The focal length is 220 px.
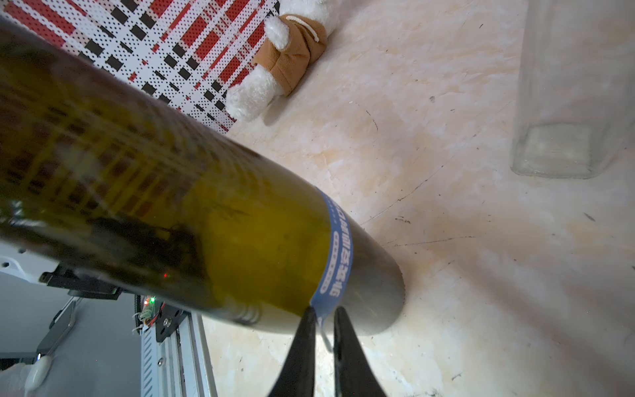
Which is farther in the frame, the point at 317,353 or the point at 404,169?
the point at 404,169

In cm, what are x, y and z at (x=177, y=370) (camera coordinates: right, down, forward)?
(-20.4, 23.3, 31.7)

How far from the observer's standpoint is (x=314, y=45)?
0.449 m

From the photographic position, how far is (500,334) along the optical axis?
0.161 meters

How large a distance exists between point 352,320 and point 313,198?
0.276 ft

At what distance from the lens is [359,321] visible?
0.148m

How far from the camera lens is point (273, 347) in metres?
0.254

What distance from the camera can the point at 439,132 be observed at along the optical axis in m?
0.256

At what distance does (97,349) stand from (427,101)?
757mm

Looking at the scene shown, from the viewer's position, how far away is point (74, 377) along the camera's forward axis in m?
0.470

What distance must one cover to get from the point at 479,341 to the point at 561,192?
5.02 inches

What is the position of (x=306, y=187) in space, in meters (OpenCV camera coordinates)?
(-0.006, -0.004, 0.107)

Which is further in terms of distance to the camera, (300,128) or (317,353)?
(300,128)

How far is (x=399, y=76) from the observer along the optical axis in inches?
12.96

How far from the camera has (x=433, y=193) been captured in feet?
0.756

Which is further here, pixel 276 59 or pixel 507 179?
pixel 276 59

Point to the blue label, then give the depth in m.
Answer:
(335, 254), 0.103 m

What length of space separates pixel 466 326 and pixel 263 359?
0.694ft
